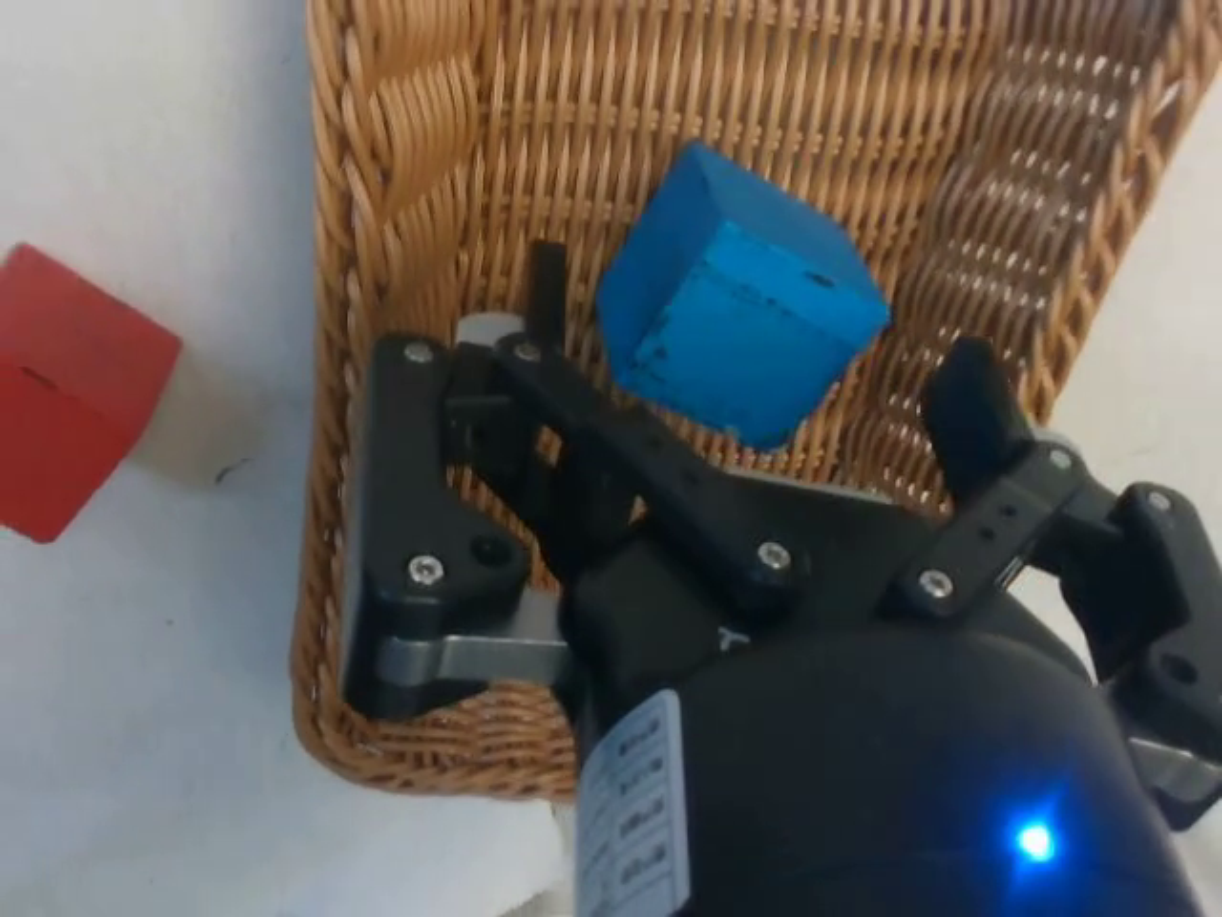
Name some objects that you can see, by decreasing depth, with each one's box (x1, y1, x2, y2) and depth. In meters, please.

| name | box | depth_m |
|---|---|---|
| brown wicker basket | [292, 0, 1220, 797] | 0.305 |
| red cube | [0, 245, 181, 543] | 0.300 |

